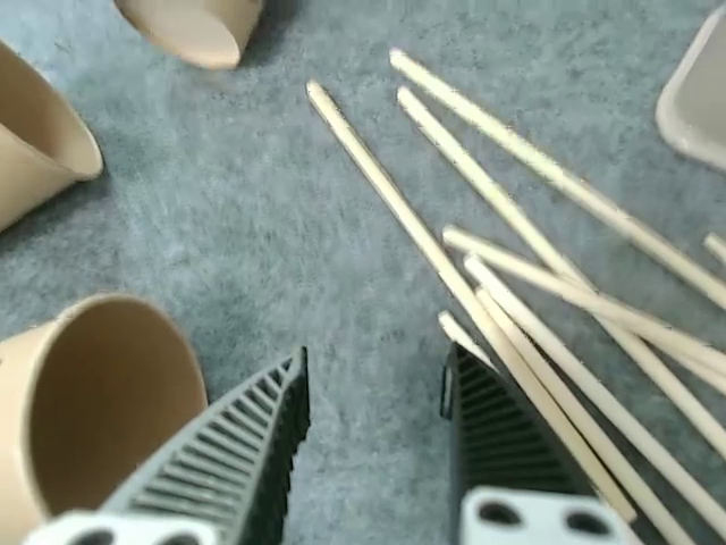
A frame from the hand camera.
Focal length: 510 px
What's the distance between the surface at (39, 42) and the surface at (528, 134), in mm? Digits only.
254
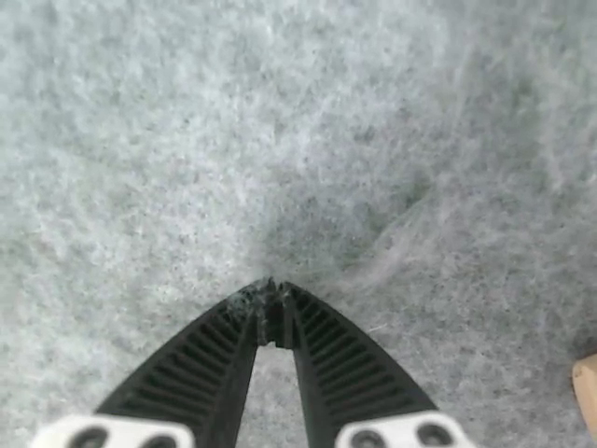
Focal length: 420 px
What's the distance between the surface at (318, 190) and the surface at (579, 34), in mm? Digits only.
76
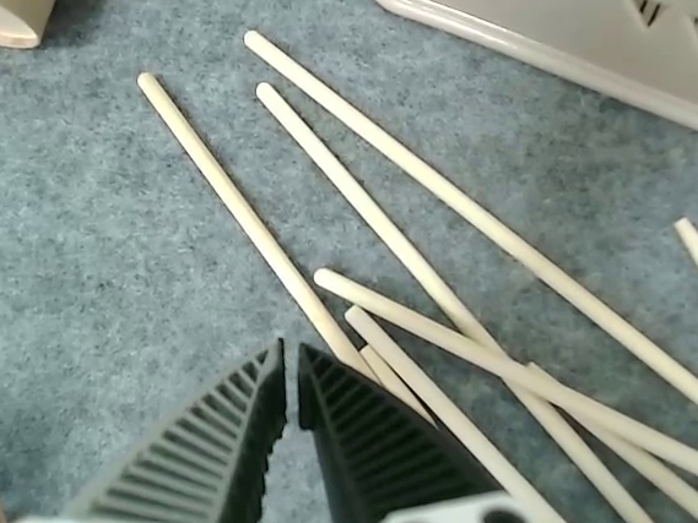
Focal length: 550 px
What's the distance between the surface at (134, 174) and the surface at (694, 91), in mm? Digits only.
175
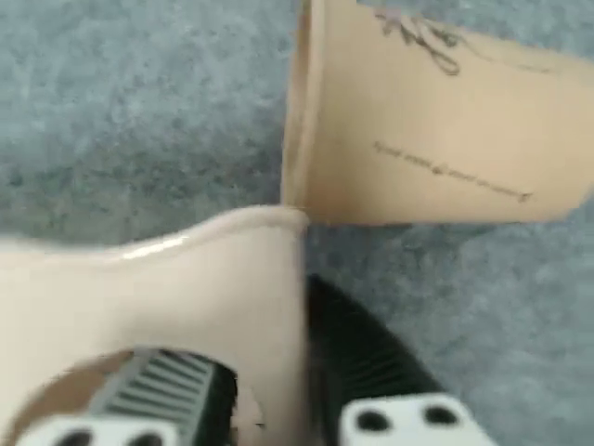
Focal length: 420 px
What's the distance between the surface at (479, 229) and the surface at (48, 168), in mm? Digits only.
167
